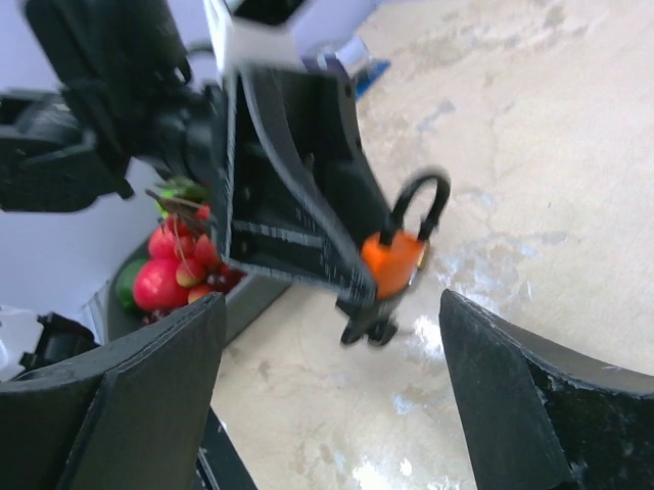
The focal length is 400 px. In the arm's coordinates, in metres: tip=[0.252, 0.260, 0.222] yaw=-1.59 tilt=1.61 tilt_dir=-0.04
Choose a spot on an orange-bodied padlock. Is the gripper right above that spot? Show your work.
Orange-bodied padlock: at (393, 250)
Where the gripper would land: (483, 446)
Error right in the picture ≈ 0.015 m, ignoring height (the point only appears left of the landing spot because of the viewpoint)
Error up in the picture ≈ 0.042 m
Picture right, in the arm's axes = (cos(yaw), sin(yaw)) = (cos(-1.59), sin(-1.59)) = (-0.019, -1.000)
Picture up, in the arm's axes = (-sin(yaw), cos(yaw)) = (1.000, -0.019)
Move = error right × picture right + error up × picture up = 0.015 × (-0.019, -1.000) + 0.042 × (1.000, -0.019) = (0.042, -0.016) m
Goal = tip + move = (0.252, 0.260) + (0.042, -0.016) = (0.294, 0.244) m
Distance to move = √(0.042² + (-0.016)²) = 0.045 m
Lined up (within 0.02 m)? 0.045 ≥ 0.02, so no
